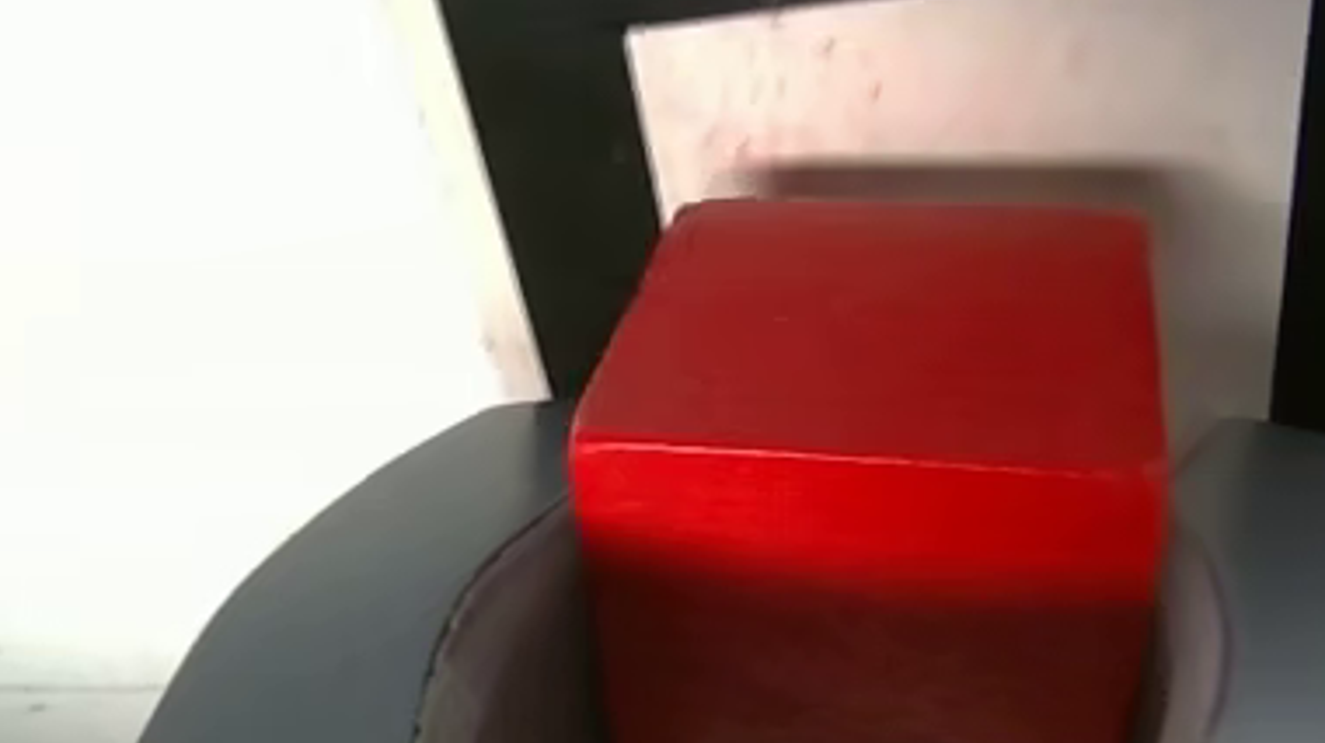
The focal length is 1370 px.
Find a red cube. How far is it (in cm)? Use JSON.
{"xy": [883, 521], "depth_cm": 9.2}
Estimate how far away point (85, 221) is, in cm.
15.9
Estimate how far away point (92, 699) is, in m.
0.22
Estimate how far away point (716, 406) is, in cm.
9.7
